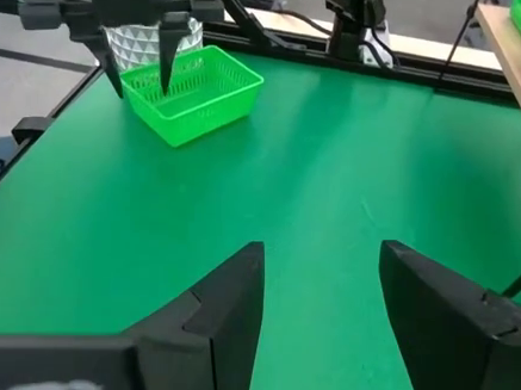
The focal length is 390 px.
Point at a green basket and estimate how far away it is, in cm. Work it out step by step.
Pixel: (215, 86)
Endpoints: (138, 115), (246, 67)
Size in pixels = sqrt((246 - 138)^2 + (115 - 67)^2) = 118 px
Real size ≈ 15.3 cm
Distance = focal length * real size / size in pixels = 390 * 15.3 / 118 = 50.6 cm
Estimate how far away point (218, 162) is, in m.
0.46
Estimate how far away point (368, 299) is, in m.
0.36
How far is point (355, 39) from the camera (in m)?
0.62
